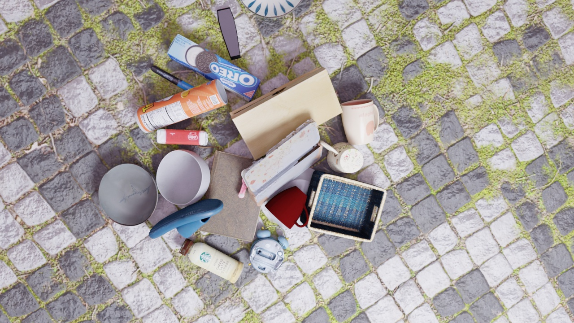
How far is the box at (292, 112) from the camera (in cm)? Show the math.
Edge pixels: (241, 137), (333, 87)
Physical size ≈ 25.4 cm
Size in pixels = √((333 − 241)² + (137 − 87)²) = 105 px
Focal length ≈ 410 px
Distance from the camera = focal length × physical size ÷ size in pixels = 410 × 25.4 ÷ 105 = 99.2 cm
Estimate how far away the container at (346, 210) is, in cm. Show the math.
Edge pixels: (307, 195), (381, 214)
Physical size ≈ 19.6 cm
Size in pixels = √((381 − 307)² + (214 − 195)²) = 76 px
Distance from the camera = focal length × physical size ÷ size in pixels = 410 × 19.6 ÷ 76 = 105.7 cm
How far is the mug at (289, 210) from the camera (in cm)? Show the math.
Edge pixels: (276, 195), (306, 225)
Physical size ≈ 10.5 cm
Size in pixels = √((306 − 276)² + (225 − 195)²) = 42 px
Distance from the camera = focal length × physical size ÷ size in pixels = 410 × 10.5 ÷ 42 = 102.5 cm
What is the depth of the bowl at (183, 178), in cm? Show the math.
Edge pixels: (183, 149), (183, 206)
Physical size ≈ 13.8 cm
Size in pixels = 206 − 149 = 57 px
Distance from the camera = focal length × physical size ÷ size in pixels = 410 × 13.8 ÷ 57 = 99.3 cm
